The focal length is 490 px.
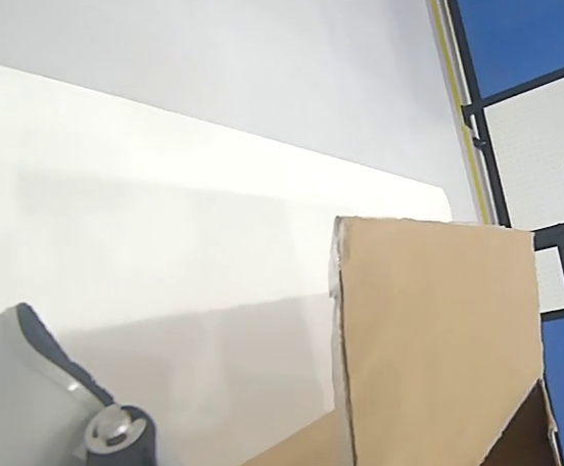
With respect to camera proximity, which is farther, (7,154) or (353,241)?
(7,154)

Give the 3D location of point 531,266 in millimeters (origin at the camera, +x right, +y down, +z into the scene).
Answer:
(189, 23, 346)

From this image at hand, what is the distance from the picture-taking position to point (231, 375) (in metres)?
0.331

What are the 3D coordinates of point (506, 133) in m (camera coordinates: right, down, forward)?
(1.398, -0.648, 2.950)

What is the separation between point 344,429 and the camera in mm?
134

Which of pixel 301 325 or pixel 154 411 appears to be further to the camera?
pixel 301 325

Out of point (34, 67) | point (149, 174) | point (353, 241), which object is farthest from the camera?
point (34, 67)

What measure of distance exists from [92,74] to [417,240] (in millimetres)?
1087

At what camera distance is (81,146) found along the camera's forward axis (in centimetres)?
29.7

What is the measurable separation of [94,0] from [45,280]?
43.02 inches

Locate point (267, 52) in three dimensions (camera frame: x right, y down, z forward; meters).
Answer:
(-0.040, -0.556, 1.623)

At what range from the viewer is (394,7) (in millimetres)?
2627

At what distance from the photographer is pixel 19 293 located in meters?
0.251

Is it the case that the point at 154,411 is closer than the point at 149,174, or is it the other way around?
the point at 154,411

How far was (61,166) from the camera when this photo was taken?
0.287 metres

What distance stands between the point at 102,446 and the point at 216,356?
25.1 centimetres

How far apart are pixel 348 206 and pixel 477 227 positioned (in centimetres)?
26.6

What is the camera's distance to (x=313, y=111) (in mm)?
1746

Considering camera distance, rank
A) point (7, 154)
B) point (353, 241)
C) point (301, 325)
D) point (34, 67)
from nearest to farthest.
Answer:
1. point (353, 241)
2. point (7, 154)
3. point (301, 325)
4. point (34, 67)

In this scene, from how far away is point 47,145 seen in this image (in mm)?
284

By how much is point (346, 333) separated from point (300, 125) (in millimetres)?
1579

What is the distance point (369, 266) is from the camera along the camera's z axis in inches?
5.85

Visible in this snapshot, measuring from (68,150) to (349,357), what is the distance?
0.217 meters
